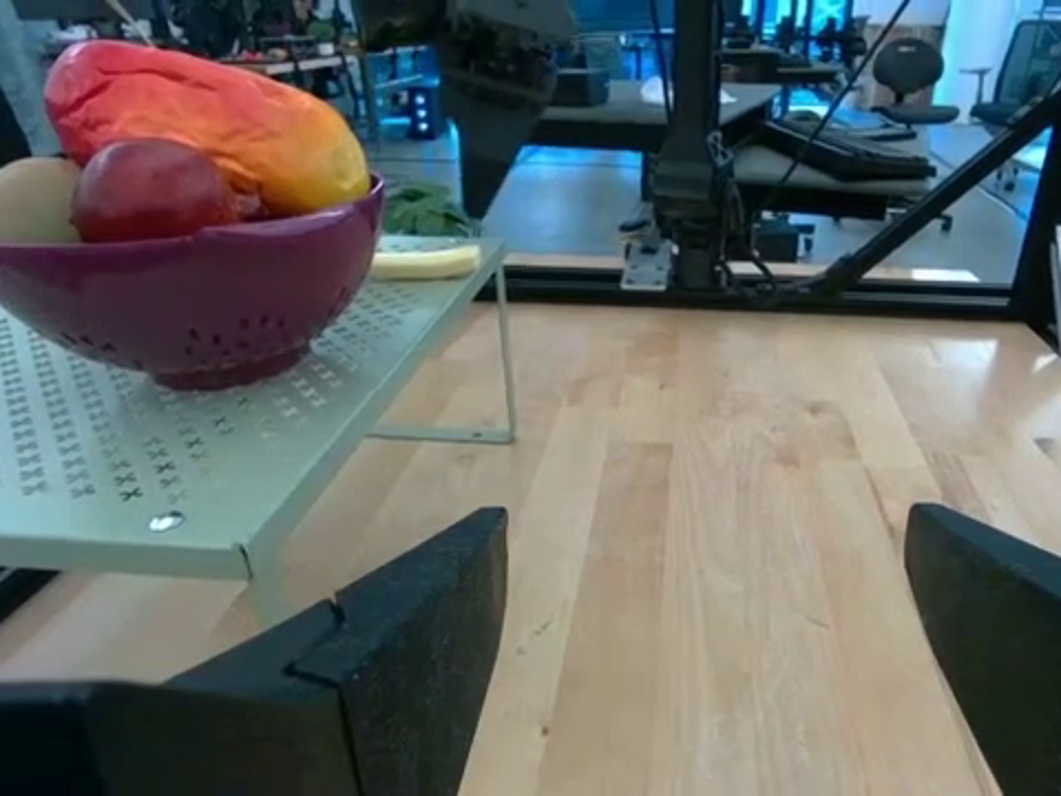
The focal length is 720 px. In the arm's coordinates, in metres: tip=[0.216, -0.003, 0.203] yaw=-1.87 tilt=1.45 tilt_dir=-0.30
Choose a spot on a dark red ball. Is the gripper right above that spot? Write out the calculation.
Dark red ball: at (149, 186)
Going straight down, the gripper lands: below the picture
Gap right in the picture ≈ -0.161 m
Gap up in the picture ≈ 0.136 m
Picture right, in the arm's axes = (cos(yaw), sin(yaw)) = (cos(-1.87), sin(-1.87)) = (-0.295, -0.956)
Picture up, in the arm's axes = (-sin(yaw), cos(yaw)) = (0.956, -0.295)
Move = gap right × picture right + gap up × picture up = -0.161 × (-0.295, -0.956) + 0.136 × (0.956, -0.295) = (0.178, 0.114) m
Goal = tip + move = (0.216, -0.003) + (0.178, 0.114) = (0.394, 0.111) m
Distance to move = √(0.178² + 0.114²) = 0.211 m
Lined up (within 0.02 m)? 0.211 ≥ 0.02, so no
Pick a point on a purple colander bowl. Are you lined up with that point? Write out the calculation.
Purple colander bowl: at (193, 312)
Going straight down, the gripper lands: below the picture
Gap right in the picture ≈ -0.156 m
Gap up in the picture ≈ 0.133 m
Picture right, in the arm's axes = (cos(yaw), sin(yaw)) = (cos(-1.87), sin(-1.87)) = (-0.295, -0.956)
Picture up, in the arm's axes = (-sin(yaw), cos(yaw)) = (0.956, -0.295)
Move = gap right × picture right + gap up × picture up = -0.156 × (-0.295, -0.956) + 0.133 × (0.956, -0.295) = (0.173, 0.110) m
Goal = tip + move = (0.216, -0.003) + (0.173, 0.110) = (0.389, 0.107) m
Distance to move = √(0.173² + 0.110²) = 0.205 m
Lined up (within 0.02 m)? 0.205 ≥ 0.02, so no
